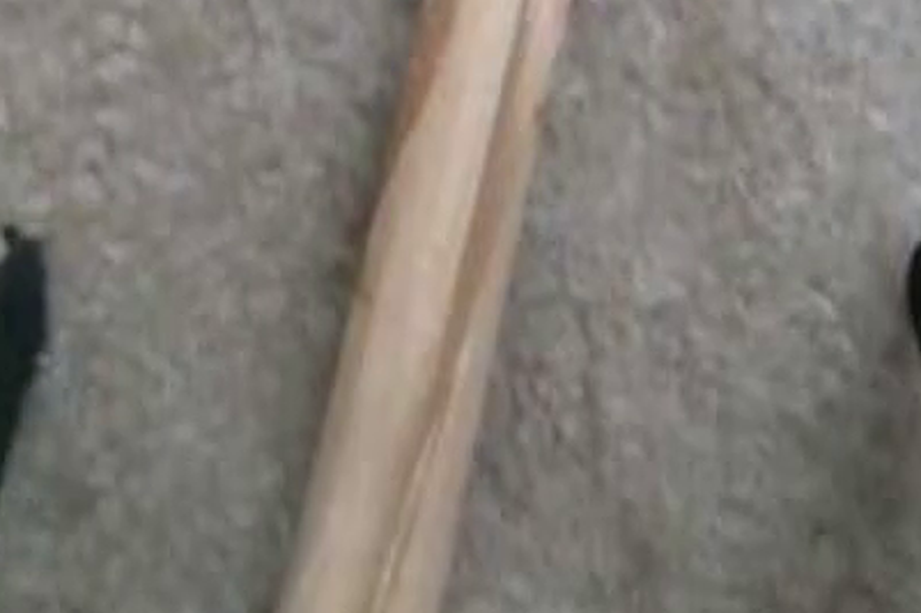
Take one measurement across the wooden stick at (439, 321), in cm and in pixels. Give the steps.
Actual size ≈ 1.4 cm
Opposite edges: (354, 301), (495, 335)
Apparent size = √((495 − 354)² + (335 − 301)²) = 145 px
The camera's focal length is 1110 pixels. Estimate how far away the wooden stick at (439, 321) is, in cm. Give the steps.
Depth = focal length × actual size ÷ apparent size = 1110 × 1.4 ÷ 145 = 10.7 cm
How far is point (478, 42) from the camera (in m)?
0.11
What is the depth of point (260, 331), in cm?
12.1
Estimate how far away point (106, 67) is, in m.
0.12
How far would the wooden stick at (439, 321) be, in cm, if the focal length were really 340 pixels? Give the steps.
Depth = focal length × actual size ÷ apparent size = 340 × 1.4 ÷ 145 = 3.3 cm
